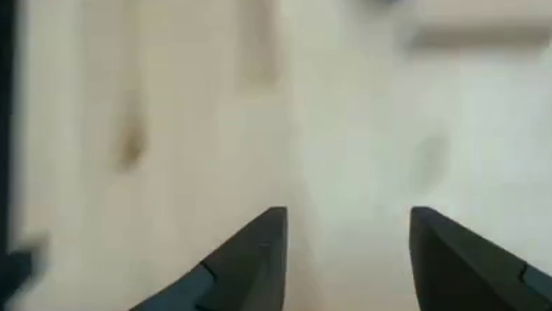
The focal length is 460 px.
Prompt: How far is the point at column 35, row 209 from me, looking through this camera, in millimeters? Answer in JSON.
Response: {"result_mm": 299}

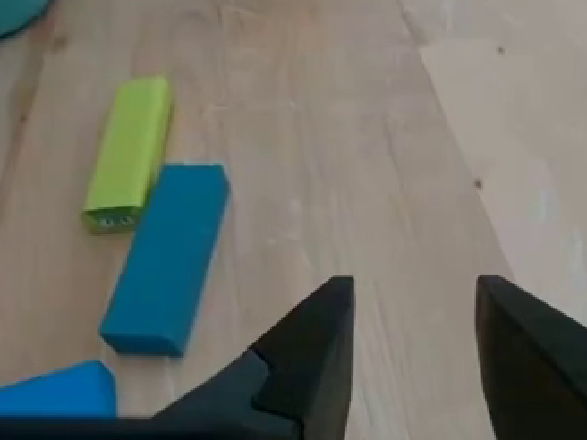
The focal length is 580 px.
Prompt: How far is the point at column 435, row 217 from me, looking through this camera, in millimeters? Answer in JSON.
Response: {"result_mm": 213}

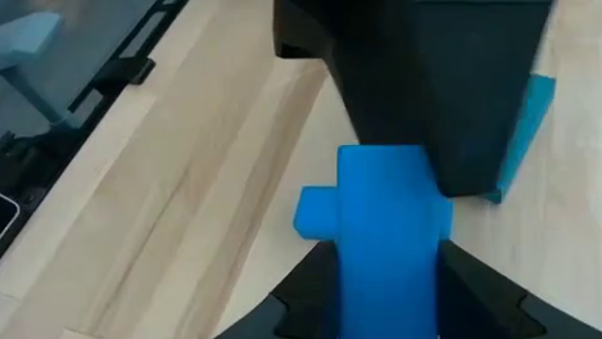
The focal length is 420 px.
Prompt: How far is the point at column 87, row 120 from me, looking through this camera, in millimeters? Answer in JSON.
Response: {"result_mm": 362}

